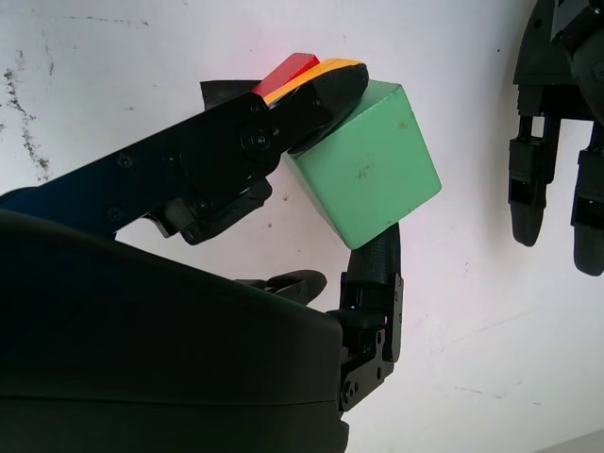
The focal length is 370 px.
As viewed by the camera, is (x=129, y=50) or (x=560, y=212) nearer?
(x=129, y=50)

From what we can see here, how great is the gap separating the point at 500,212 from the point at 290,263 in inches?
8.63

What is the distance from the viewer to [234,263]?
0.998 ft

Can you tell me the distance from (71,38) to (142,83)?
42 millimetres

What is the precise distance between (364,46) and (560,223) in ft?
0.987

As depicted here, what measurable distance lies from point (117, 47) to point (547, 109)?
269 mm

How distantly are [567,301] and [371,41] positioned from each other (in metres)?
0.421

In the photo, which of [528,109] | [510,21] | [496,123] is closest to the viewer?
[528,109]

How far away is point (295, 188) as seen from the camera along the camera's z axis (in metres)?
0.292

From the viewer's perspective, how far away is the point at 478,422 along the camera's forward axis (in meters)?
0.531

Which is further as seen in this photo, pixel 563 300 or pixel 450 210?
pixel 563 300

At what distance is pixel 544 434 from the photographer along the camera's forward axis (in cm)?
61.5

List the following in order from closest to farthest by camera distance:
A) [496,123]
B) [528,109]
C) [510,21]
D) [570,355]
1. [528,109]
2. [510,21]
3. [496,123]
4. [570,355]

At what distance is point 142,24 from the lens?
8.50 inches

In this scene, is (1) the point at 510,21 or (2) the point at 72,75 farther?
(1) the point at 510,21

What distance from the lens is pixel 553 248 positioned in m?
0.418

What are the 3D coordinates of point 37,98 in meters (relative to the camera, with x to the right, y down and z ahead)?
(-0.160, -0.076, 0.215)

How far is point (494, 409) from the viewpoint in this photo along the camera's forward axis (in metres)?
0.530

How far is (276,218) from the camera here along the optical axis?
299mm

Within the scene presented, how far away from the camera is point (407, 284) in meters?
0.375

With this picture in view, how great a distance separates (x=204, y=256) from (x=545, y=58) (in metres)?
0.269

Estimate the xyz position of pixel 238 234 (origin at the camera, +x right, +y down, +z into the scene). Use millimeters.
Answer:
(-57, 6, 294)

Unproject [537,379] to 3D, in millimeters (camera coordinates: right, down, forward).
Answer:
(329, 220, 531)
